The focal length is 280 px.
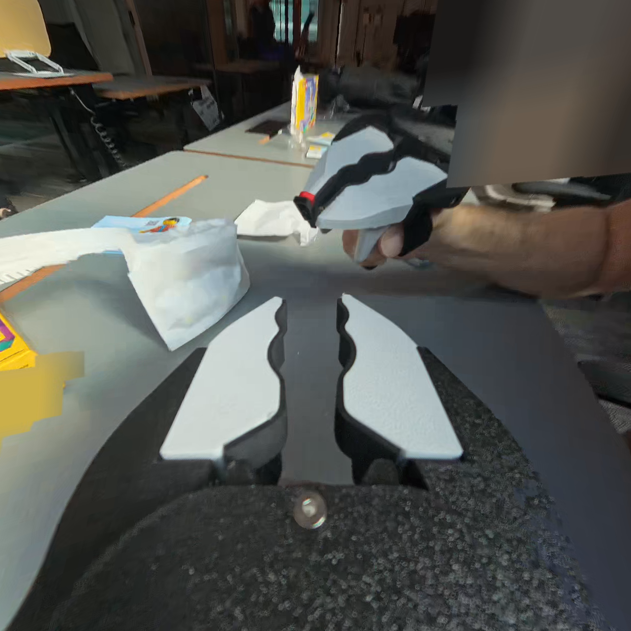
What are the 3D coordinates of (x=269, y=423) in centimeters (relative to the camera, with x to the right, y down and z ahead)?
(-1.1, 2.7, 6.9)

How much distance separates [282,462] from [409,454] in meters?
0.151

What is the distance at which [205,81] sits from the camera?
2.599 m

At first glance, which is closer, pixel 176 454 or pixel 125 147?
pixel 176 454

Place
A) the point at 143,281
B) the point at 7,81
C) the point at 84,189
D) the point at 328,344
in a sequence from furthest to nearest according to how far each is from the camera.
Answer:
1. the point at 7,81
2. the point at 84,189
3. the point at 328,344
4. the point at 143,281

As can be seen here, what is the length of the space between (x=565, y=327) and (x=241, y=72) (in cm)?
412.2

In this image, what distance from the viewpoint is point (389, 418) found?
0.070m

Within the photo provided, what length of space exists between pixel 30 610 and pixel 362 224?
6.40 inches

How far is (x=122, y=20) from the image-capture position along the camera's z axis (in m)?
4.076

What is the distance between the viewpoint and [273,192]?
561 mm

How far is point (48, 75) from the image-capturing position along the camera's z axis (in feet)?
4.575

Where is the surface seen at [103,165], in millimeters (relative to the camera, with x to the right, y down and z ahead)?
(-2050, -1449, 2684)

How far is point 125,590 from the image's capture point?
40mm

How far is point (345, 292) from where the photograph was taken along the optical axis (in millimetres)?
334

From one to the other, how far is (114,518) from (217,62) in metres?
5.396

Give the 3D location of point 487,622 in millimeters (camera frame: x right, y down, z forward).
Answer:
(24, 42, 38)

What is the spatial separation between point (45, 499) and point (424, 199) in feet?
0.934

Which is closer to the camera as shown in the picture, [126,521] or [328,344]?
[126,521]

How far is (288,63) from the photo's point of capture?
14.591 ft

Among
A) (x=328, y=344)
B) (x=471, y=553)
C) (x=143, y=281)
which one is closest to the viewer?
(x=471, y=553)

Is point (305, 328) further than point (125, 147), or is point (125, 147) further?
point (125, 147)

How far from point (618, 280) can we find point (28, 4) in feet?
8.128

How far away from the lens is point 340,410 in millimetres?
72
